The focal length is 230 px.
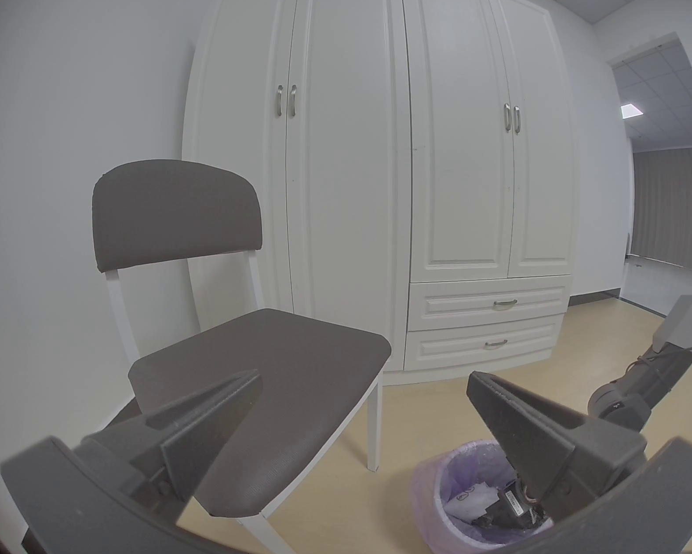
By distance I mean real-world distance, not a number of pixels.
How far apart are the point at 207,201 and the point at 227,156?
1.046ft

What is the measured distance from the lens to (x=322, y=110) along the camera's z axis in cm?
61.1

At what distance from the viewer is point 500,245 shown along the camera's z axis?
2.353ft

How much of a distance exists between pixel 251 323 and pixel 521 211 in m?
0.95

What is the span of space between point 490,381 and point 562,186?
3.518ft

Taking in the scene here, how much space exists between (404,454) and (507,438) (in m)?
0.71

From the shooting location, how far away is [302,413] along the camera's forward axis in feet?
0.84

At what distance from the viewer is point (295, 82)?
583mm

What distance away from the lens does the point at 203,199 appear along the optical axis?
436 millimetres

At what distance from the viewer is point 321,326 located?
492mm

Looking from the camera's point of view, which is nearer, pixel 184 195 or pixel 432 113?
pixel 184 195

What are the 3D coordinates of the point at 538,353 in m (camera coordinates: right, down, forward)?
(0.907, 0.379, 0.844)

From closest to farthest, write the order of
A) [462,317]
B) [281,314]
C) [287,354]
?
[287,354] → [281,314] → [462,317]

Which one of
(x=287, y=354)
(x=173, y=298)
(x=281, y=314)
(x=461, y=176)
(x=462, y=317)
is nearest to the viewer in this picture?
(x=287, y=354)

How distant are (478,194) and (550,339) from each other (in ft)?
2.63

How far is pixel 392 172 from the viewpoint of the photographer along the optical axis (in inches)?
26.06

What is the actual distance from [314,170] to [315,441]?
67.7 cm

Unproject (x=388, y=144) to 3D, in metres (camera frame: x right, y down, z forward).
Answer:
(0.130, -0.415, 0.638)

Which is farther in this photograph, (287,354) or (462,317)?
(462,317)

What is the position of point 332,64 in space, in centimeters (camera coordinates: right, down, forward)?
(-5.7, -68.7, 56.5)

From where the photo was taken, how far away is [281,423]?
240 millimetres

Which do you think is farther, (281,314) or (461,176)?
(461,176)

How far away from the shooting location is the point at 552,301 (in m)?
0.77
